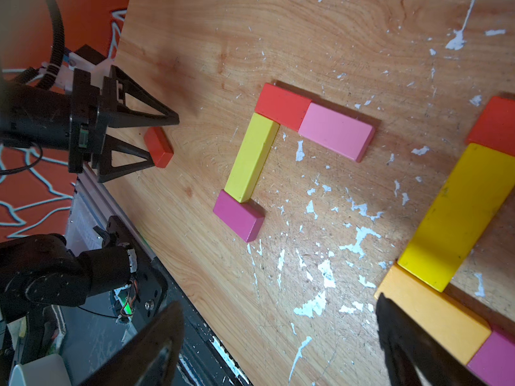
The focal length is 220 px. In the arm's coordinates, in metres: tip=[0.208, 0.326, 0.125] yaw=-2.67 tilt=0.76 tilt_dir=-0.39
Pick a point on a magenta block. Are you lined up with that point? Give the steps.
Magenta block: at (504, 366)
Where the gripper would land if it went straight down: (348, 261)
Error right in the image: about 0.093 m
Error up in the image: about -0.042 m
Image right, in the arm's axes = (cos(yaw), sin(yaw)) = (cos(-2.67), sin(-2.67)) = (-0.891, -0.454)
Image up, in the arm's axes = (-sin(yaw), cos(yaw)) = (0.454, -0.891)
Move = error right * image right + error up * image up = 0.093 * (-0.891, -0.454) + (-0.042) * (0.454, -0.891) = (-0.102, -0.005) m
Target = tip + move = (0.208, 0.326) + (-0.102, -0.005) = (0.106, 0.321) m
Length of the move = sqrt((-0.102)^2 + (-0.005)^2) = 0.102 m
Lined up (within 0.02 m)? 0.102 >= 0.02, so no
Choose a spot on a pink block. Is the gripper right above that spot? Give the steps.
Pink block: at (343, 134)
Where the gripper would land if it went straight down: (348, 261)
Error right in the image: about 0.003 m
Error up in the image: about 0.101 m
Image right, in the arm's axes = (cos(yaw), sin(yaw)) = (cos(-2.67), sin(-2.67)) = (-0.891, -0.454)
Image up, in the arm's axes = (-sin(yaw), cos(yaw)) = (0.454, -0.891)
Move = error right * image right + error up * image up = 0.003 * (-0.891, -0.454) + 0.101 * (0.454, -0.891) = (0.043, -0.091) m
Target = tip + move = (0.208, 0.326) + (0.043, -0.091) = (0.251, 0.235) m
Length of the move = sqrt(0.043^2 + (-0.091)^2) = 0.101 m
Lined up (within 0.02 m)? 0.101 >= 0.02, so no
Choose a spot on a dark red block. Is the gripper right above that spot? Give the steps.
Dark red block: at (283, 106)
Where the gripper would land if it went straight down: (348, 261)
Error right in the image: about -0.055 m
Error up in the image: about 0.136 m
Image right, in the arm's axes = (cos(yaw), sin(yaw)) = (cos(-2.67), sin(-2.67)) = (-0.891, -0.454)
Image up, in the arm's axes = (-sin(yaw), cos(yaw)) = (0.454, -0.891)
Move = error right * image right + error up * image up = -0.055 * (-0.891, -0.454) + 0.136 * (0.454, -0.891) = (0.111, -0.096) m
Target = tip + move = (0.208, 0.326) + (0.111, -0.096) = (0.319, 0.230) m
Length of the move = sqrt(0.111^2 + (-0.096)^2) = 0.147 m
Lined up (within 0.02 m)? 0.147 >= 0.02, so no
